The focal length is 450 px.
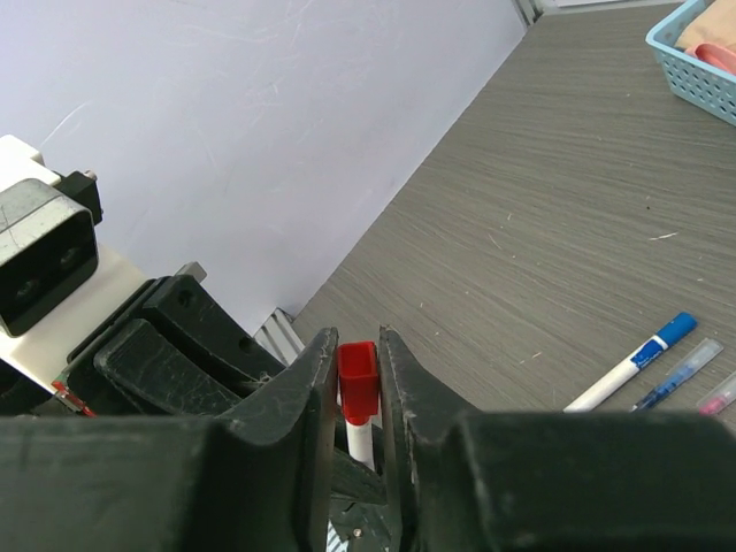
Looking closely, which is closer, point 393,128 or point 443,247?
point 443,247

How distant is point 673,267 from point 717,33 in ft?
0.779

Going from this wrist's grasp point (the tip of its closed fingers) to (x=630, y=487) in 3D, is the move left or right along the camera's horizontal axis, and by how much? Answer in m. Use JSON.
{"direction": "right", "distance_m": 0.021}

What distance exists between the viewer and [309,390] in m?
0.092

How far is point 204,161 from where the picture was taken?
679 mm

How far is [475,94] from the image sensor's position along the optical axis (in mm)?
844

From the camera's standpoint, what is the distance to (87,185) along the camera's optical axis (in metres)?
0.165

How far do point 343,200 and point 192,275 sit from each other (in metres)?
0.620

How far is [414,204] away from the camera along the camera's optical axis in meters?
0.747

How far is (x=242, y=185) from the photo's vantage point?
720 millimetres

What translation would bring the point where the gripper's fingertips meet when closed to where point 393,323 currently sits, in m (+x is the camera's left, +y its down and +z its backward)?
(-0.047, 0.042, -0.488)

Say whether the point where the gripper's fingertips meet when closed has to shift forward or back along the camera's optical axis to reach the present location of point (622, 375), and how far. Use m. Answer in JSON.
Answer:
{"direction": "forward", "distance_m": 0.253}

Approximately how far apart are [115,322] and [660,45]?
57.9 centimetres

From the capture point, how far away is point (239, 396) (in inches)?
7.35

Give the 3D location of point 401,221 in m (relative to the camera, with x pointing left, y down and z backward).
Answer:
(-0.066, -0.099, -0.746)

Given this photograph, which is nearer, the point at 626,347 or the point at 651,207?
the point at 626,347

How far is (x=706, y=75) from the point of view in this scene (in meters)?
0.440

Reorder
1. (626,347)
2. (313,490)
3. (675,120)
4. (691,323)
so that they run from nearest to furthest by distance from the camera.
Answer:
(313,490) < (691,323) < (626,347) < (675,120)

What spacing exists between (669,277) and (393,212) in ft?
1.430

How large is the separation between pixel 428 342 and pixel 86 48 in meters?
0.570

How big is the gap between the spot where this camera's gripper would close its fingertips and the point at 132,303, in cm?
9.8

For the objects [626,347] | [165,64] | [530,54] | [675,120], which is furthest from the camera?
[530,54]

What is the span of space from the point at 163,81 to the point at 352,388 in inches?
24.77

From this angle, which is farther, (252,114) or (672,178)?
(252,114)

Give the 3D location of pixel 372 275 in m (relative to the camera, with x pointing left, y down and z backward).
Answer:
(-0.016, -0.009, -0.724)

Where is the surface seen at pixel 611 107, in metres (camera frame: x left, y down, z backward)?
(-0.326, -0.227, -0.584)

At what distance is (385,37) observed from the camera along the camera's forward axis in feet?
2.392
